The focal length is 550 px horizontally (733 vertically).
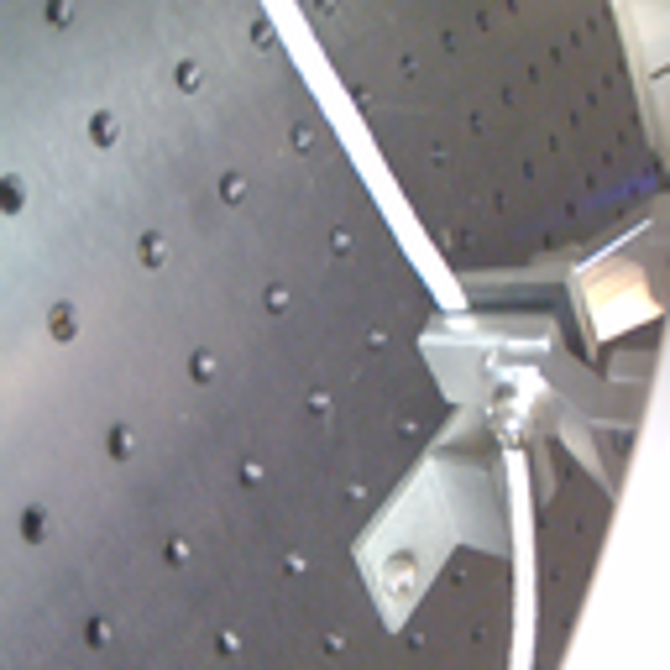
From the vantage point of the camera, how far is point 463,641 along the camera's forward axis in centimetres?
18.8

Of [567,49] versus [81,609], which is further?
[567,49]

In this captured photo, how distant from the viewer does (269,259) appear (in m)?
0.143

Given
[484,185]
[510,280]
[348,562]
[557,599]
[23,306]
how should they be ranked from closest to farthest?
1. [23,306]
2. [510,280]
3. [348,562]
4. [484,185]
5. [557,599]

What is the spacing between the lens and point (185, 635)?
12.7 centimetres

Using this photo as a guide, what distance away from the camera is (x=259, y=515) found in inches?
5.51

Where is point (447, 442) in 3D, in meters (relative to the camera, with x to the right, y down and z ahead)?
(0.038, 0.027, 0.175)

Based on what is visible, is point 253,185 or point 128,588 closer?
point 128,588

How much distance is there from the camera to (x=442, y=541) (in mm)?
176

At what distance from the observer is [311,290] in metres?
0.151

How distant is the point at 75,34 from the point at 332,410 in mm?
100

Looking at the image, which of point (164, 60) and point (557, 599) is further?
point (557, 599)

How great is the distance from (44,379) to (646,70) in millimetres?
394

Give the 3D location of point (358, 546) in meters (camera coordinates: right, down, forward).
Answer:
(0.008, 0.047, 0.157)

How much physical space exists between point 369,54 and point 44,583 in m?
0.143

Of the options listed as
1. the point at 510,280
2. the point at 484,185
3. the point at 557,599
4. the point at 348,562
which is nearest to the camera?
the point at 510,280

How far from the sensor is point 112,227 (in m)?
0.119

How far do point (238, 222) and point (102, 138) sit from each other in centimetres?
3.8

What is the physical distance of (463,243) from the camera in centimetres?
19.2

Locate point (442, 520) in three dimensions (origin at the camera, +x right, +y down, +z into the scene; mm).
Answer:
(37, 46, 175)

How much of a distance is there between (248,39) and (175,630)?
0.384ft

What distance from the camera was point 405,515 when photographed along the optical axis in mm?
166

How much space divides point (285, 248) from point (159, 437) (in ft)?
0.164
